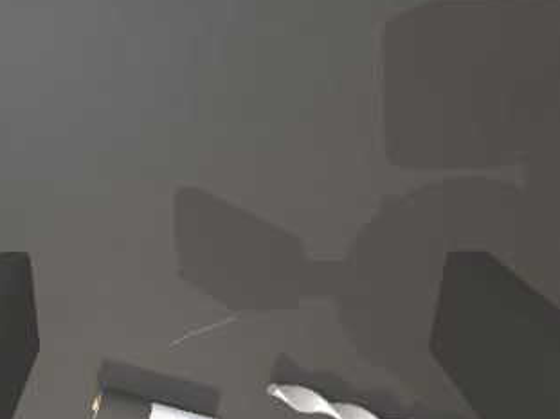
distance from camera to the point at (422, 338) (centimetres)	19.8
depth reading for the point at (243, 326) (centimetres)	18.4
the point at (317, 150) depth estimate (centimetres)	16.7
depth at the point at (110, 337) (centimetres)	17.5
